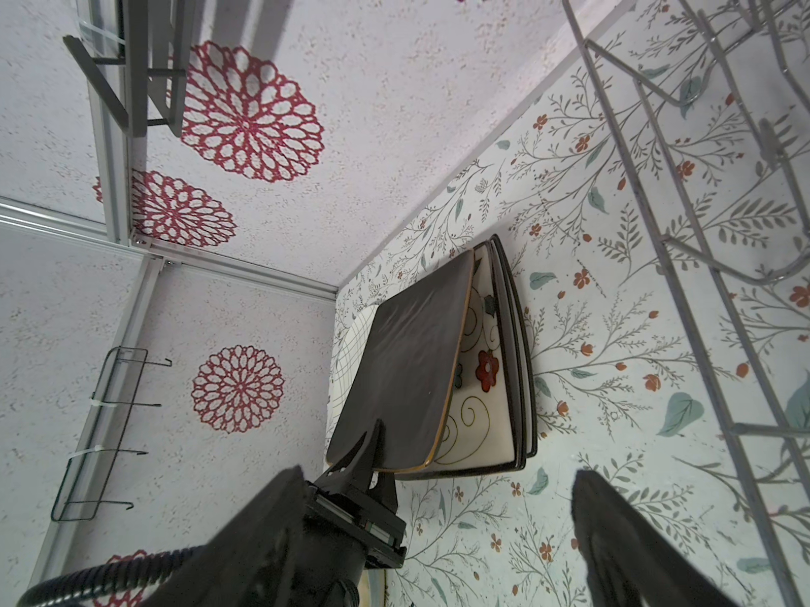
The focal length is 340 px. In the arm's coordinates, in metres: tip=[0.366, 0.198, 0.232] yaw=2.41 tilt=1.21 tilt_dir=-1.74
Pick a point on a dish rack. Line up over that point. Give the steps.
Dish rack: pixel (766, 22)
Spot straight below the gripper: (723, 476)
Error right in the picture ~ 0.111 m
Error up in the picture ~ 0.269 m
Picture right, in the arm's axes = (cos(yaw), sin(yaw)) = (cos(2.41), sin(2.41)) = (-0.744, 0.668)
Picture up, in the arm's axes = (-sin(yaw), cos(yaw)) = (-0.668, -0.744)
Move = error right * picture right + error up * picture up = 0.111 * (-0.744, 0.668) + 0.269 * (-0.668, -0.744) = (-0.262, -0.126) m
New position = tip + move = (0.366, 0.198) + (-0.262, -0.126) = (0.104, 0.072) m
Distance to move = sqrt((-0.262)**2 + (-0.126)**2) = 0.291 m
Lined up already (within 0.02 m)? 0.291 >= 0.02, so no
